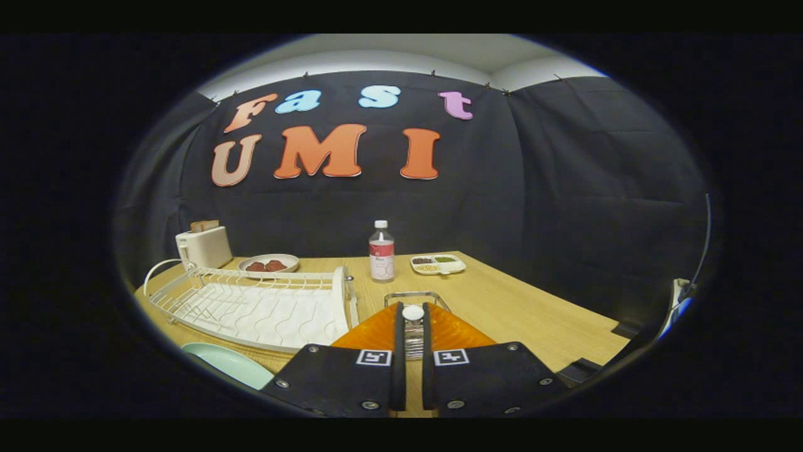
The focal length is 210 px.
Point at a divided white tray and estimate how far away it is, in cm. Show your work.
Location: (438, 263)
Edge pixels: (410, 264), (465, 264)
Apparent size = 465 - 410 = 55 px
True size ~ 16.0 cm
Depth = focal length * true size / apparent size = 210 * 16.0 / 55 = 61.1 cm
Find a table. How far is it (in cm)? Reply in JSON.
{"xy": [533, 314], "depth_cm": 32.1}
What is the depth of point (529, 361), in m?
0.065
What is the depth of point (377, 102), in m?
0.608
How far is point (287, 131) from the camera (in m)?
0.596
